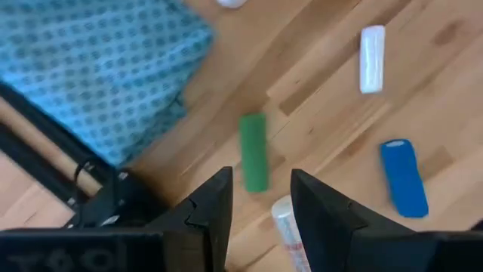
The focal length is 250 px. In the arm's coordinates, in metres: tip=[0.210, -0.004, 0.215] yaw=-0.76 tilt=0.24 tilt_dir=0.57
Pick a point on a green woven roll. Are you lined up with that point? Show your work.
Green woven roll: pixel (252, 122)
Going straight down, the gripper lands at: (242, 134)
Offset right in the image: about 0.013 m
Offset up in the image: about 0.015 m
Image right, in the arm's axes = (cos(yaw), sin(yaw)) = (cos(-0.76), sin(-0.76)) = (0.725, -0.689)
Image up, in the arm's axes = (-sin(yaw), cos(yaw)) = (0.689, 0.725)
Move = offset right * image right + offset up * image up = 0.013 * (0.725, -0.689) + 0.015 * (0.689, 0.725) = (0.020, 0.002) m
Goal = tip + move = (0.210, -0.004) + (0.020, 0.002) = (0.230, -0.002) m
Distance to move = sqrt(0.020^2 + 0.002^2) = 0.02010 m
Lined up (within 0.02 m)? 0.02010 >= 0.02, so no
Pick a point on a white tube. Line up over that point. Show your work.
White tube: pixel (373, 34)
Going straight down, the gripper lands at: (242, 134)
Offset right in the image: about 0.162 m
Offset up in the image: about 0.122 m
Image right, in the arm's axes = (cos(yaw), sin(yaw)) = (cos(-0.76), sin(-0.76)) = (0.725, -0.689)
Image up, in the arm's axes = (-sin(yaw), cos(yaw)) = (0.689, 0.725)
Move = offset right * image right + offset up * image up = 0.162 * (0.725, -0.689) + 0.122 * (0.689, 0.725) = (0.202, -0.023) m
Goal = tip + move = (0.210, -0.004) + (0.202, -0.023) = (0.412, -0.027) m
Distance to move = sqrt(0.202^2 + (-0.023)^2) = 0.203 m
Lined up to begin with (within 0.02 m)? 0.203 >= 0.02, so no
